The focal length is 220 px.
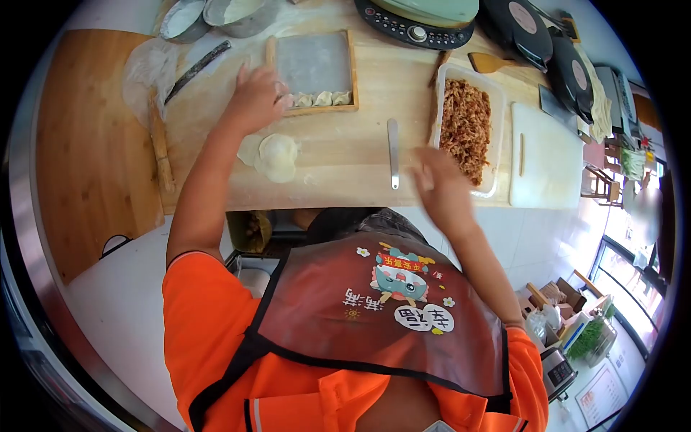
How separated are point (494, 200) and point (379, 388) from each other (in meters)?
0.54

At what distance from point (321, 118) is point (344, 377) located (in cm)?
45.3

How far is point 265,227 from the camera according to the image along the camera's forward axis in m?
1.07

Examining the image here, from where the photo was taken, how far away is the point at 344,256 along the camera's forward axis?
26.8 centimetres

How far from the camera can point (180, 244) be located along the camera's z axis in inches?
11.11

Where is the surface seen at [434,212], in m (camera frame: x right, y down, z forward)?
(0.142, -0.021, 0.298)

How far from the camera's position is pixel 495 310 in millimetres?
261

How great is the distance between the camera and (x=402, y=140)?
0.44 m

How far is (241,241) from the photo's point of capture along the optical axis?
111.6 centimetres

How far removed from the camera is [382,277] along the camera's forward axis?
0.852ft

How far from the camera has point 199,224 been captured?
29.3 centimetres

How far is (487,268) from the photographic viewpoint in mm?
269

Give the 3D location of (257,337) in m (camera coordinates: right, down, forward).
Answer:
(-0.066, 0.092, 0.159)

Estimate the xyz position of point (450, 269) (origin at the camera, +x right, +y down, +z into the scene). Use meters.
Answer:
(0.169, 0.064, 0.292)

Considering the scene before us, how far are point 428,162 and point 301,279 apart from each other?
0.25 metres

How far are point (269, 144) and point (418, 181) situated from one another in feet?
1.07
